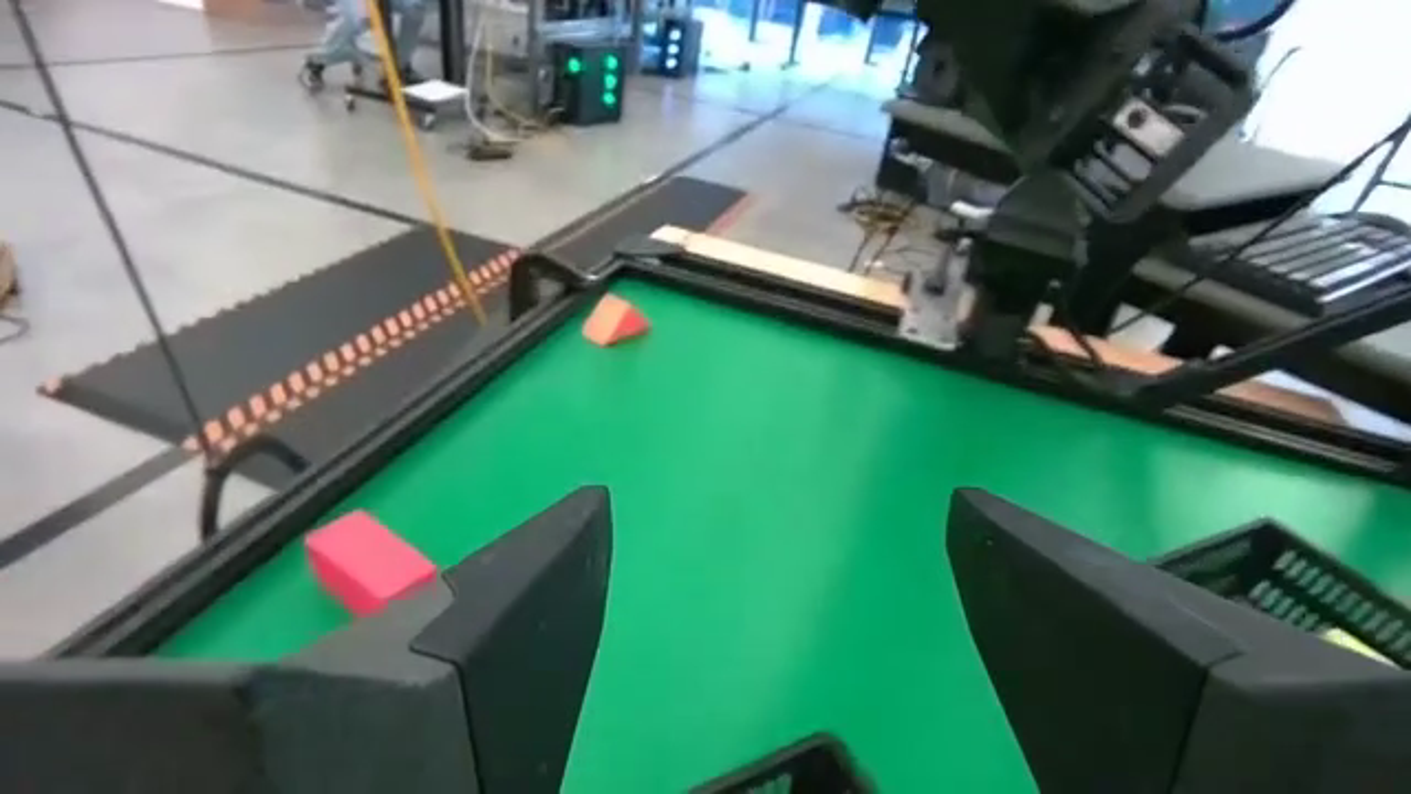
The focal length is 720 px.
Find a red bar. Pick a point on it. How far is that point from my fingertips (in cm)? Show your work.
Where the fingertips would meet: at (777, 529), depth ≈ 11.0 cm
Red bar: at (371, 559), depth ≈ 34.6 cm
Ahead = object depth − fingertip depth = 34.6 − 11.0 = 23.6 cm
Right of the fingertips ≈ -17.5 cm
Down from the fingertips ≈ 5.6 cm
Straight-line distance = √(ahead² + right² + down²) = √(23.6² + (-17.5)² + 5.6²) = 29.9 cm
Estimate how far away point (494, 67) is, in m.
4.558
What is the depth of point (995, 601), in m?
0.090
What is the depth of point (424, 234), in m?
2.817
